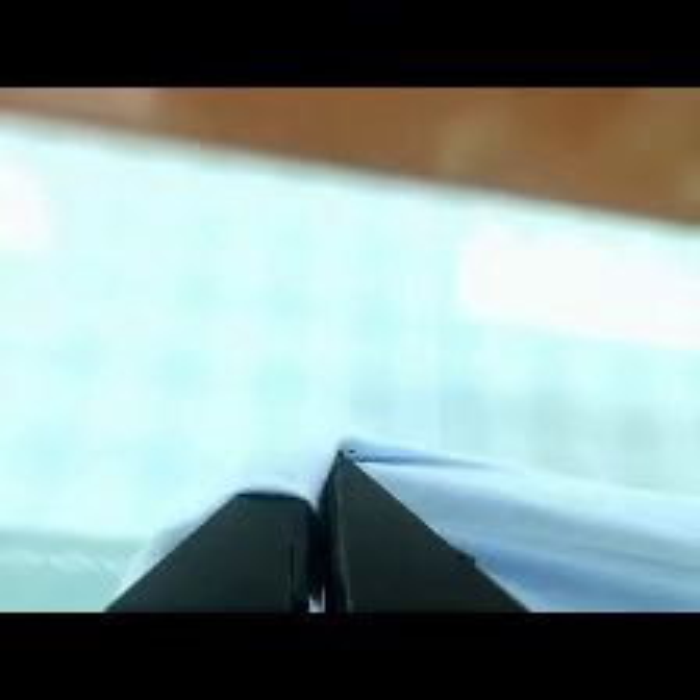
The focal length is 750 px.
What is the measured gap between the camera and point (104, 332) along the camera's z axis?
369mm

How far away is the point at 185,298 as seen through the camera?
0.385 meters
